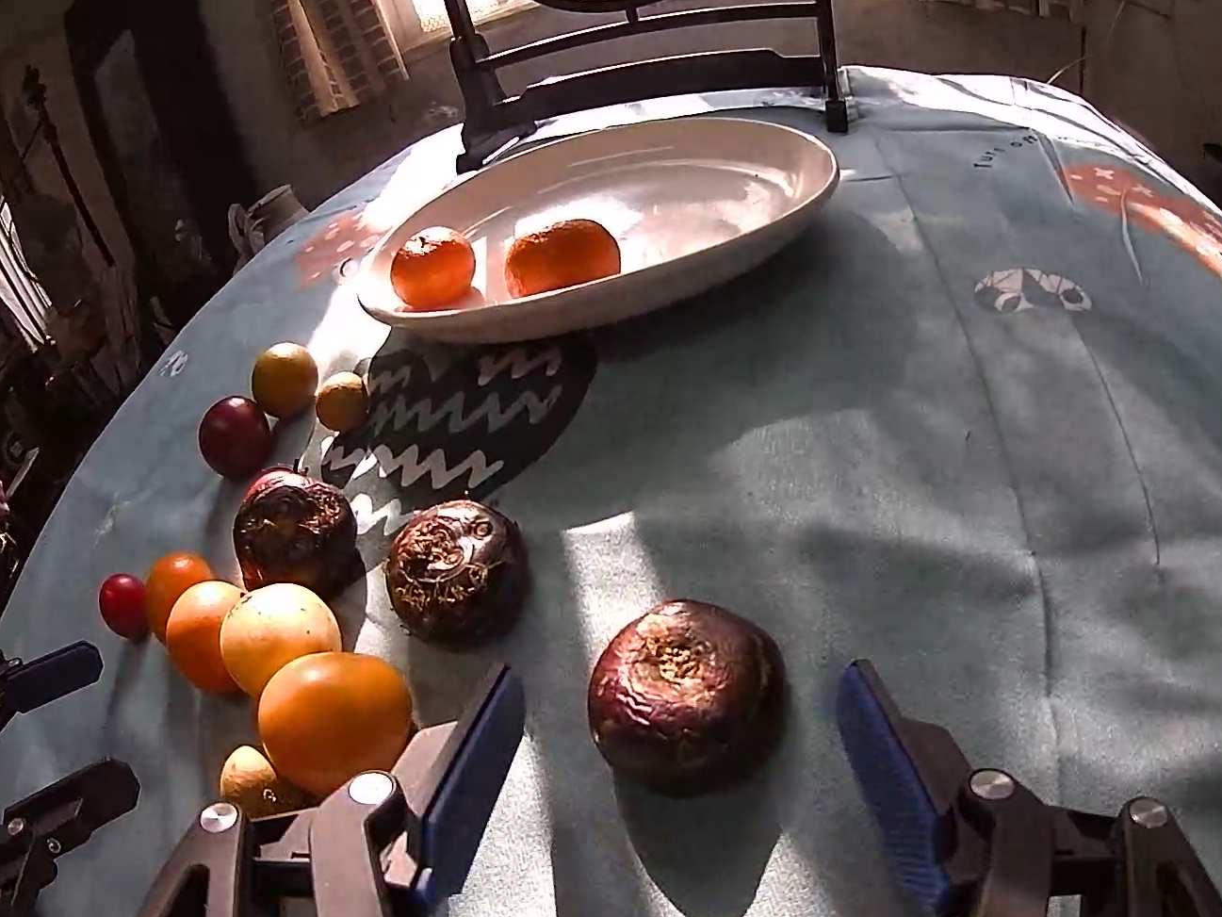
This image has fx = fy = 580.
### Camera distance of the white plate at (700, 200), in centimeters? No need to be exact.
29 centimeters

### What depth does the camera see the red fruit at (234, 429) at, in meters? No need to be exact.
0.21 meters

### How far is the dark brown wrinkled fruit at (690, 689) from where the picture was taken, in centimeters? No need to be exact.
11 centimeters

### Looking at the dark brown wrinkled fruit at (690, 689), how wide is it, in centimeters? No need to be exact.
4 centimeters

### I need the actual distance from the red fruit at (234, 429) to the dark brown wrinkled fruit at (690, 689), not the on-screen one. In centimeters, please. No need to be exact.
25 centimeters

